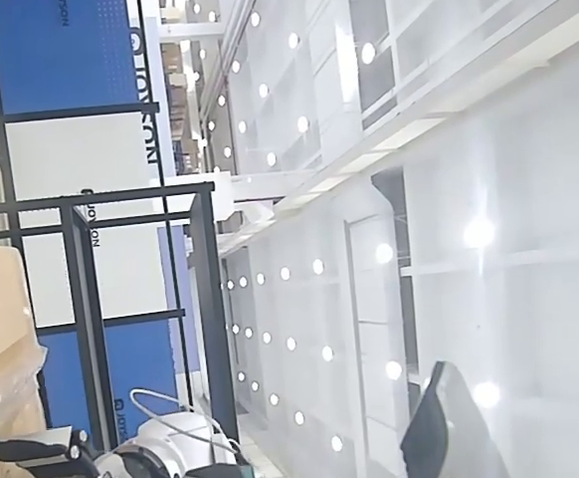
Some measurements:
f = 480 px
1. How far is the surface at <308, 367> from where the picture was taken (m)? Digits only.
6.37
2. Give me the difference in range between the surface at <577, 90> and the surface at <141, 122>, the first being farther. I need it in m. Digits only.
1.17
3. How much distance separates the camera from the surface at <166, 299> (m)? Digits only.
3.09
4. Give me the range from the camera to the surface at <106, 275>. I need it in m. Digits only.
2.98
5. At what distance from the camera does the surface at <477, 161> appear (m)? Digits only.
4.90
6. Depth of the surface at <451, 230> from the viewer (m)? Digits only.
5.02
